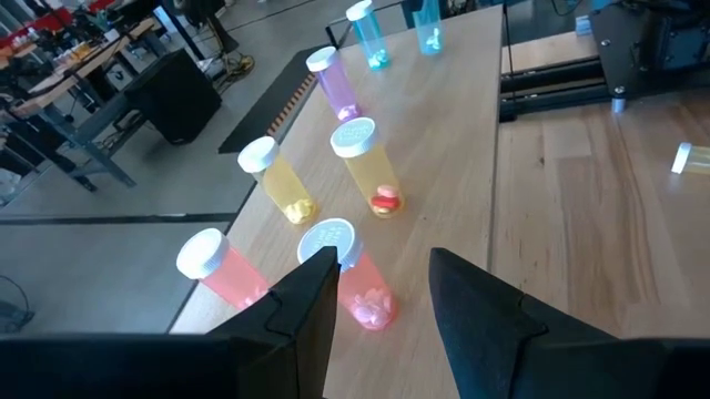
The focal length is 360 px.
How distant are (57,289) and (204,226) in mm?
1129

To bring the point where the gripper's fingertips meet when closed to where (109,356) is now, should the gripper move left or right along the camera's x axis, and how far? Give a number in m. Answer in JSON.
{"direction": "left", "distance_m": 0.034}

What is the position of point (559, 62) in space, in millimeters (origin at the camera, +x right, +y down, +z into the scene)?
(268, -185, 472)

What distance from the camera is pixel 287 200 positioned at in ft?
0.81

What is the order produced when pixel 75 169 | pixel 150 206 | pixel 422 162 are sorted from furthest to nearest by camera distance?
1. pixel 75 169
2. pixel 150 206
3. pixel 422 162

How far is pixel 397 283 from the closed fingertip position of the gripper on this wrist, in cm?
8.7

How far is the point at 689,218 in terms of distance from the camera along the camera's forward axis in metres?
0.30

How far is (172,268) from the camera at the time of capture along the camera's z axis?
6.554 ft

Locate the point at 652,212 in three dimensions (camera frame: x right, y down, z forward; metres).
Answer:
(0.260, 0.009, 0.312)

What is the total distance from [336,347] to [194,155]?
3.02 meters

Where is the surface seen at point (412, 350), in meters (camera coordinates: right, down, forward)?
(0.025, 0.068, 0.165)

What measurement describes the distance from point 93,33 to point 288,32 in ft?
6.10

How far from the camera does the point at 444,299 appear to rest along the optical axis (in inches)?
3.65

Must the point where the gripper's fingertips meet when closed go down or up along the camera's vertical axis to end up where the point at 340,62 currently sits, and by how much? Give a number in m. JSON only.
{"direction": "up", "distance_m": 0.135}

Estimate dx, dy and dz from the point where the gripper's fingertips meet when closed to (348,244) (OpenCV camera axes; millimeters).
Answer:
(-13, -2, 34)

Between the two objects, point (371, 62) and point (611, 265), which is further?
point (371, 62)

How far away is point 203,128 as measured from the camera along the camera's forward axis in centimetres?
318.2

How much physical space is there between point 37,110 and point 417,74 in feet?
10.59

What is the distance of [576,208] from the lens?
1.124 ft

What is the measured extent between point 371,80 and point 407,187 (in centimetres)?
16.9

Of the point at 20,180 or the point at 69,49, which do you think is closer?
the point at 69,49

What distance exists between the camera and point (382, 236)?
21.8 cm

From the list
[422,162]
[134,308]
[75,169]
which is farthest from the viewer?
[75,169]

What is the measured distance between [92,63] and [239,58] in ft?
4.61

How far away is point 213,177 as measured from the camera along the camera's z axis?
250.6cm

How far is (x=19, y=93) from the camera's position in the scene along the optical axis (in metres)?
2.68

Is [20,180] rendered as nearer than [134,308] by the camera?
No
